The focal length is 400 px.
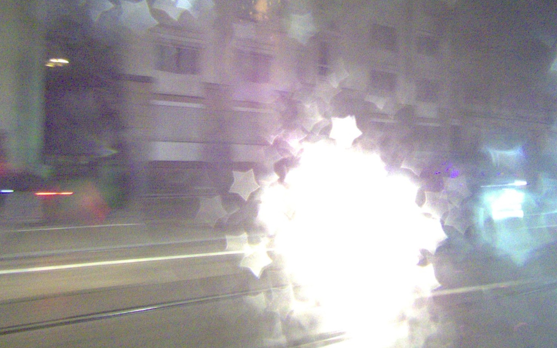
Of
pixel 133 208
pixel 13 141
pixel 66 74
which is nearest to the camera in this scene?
pixel 133 208

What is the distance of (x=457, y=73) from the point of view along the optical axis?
2657 cm

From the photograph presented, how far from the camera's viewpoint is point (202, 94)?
19.3 metres

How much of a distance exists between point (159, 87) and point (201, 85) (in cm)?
188

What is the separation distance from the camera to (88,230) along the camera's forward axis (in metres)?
9.08

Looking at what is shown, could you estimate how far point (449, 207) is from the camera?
6699 millimetres

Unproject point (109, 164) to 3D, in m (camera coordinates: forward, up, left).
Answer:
(32.28, 0.71, 13.03)

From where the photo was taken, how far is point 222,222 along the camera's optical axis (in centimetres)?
970

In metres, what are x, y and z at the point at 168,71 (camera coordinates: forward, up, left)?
(18.85, 4.56, 5.03)

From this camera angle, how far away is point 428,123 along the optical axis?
25.5 metres

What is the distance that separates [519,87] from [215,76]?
938 inches

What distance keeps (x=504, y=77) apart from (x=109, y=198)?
2851cm

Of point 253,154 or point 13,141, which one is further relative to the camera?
point 13,141

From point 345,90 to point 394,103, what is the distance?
3551 mm

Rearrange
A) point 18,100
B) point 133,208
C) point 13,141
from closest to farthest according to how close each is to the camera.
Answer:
point 133,208
point 13,141
point 18,100

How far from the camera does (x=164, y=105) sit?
18709mm

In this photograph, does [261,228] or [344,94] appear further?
[344,94]

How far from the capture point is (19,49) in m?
23.6

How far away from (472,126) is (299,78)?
2190cm

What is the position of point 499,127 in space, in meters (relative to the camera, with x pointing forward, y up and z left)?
(28.86, 3.37, -16.64)

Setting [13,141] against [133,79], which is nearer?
[133,79]

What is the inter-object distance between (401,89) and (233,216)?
1782 centimetres

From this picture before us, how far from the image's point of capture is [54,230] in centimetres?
919
